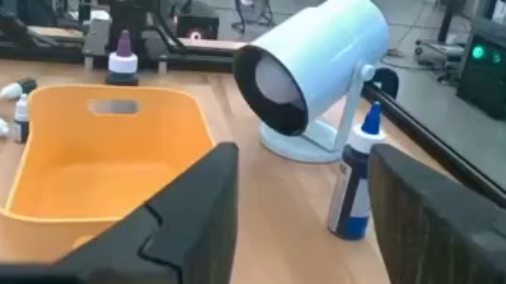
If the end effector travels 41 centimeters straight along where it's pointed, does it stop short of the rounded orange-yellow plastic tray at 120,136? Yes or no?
No
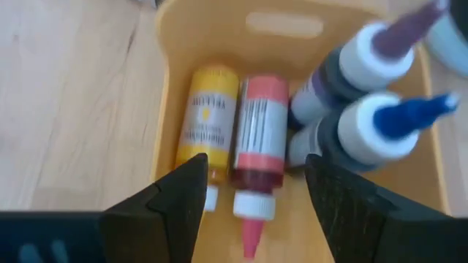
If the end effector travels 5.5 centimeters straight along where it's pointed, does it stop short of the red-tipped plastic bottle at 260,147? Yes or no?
No
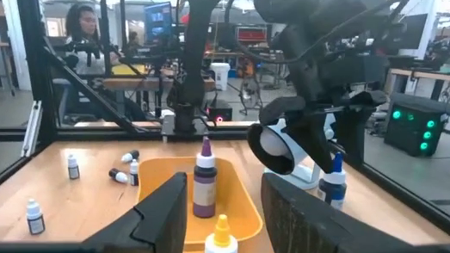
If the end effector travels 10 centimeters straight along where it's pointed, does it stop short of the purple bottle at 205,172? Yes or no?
Yes
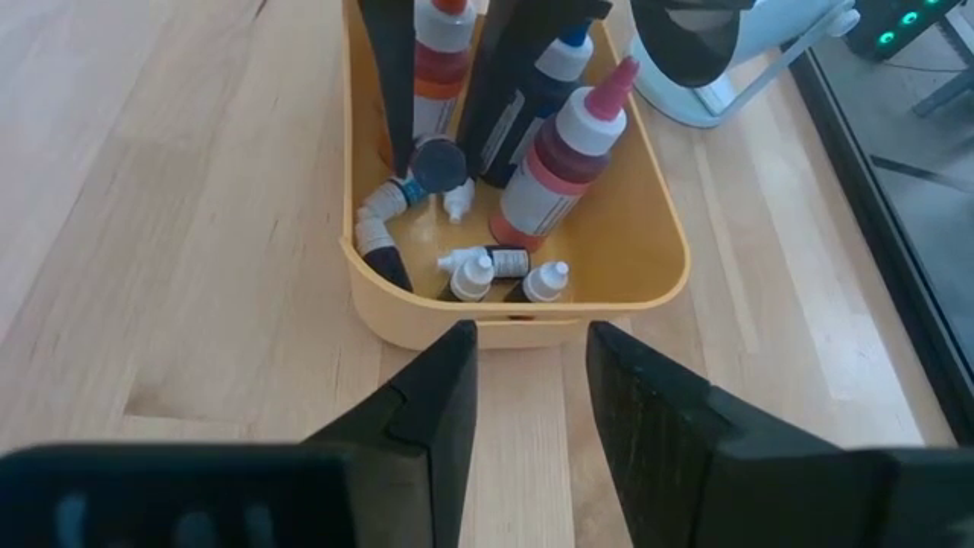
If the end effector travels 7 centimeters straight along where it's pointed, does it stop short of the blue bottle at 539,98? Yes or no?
Yes
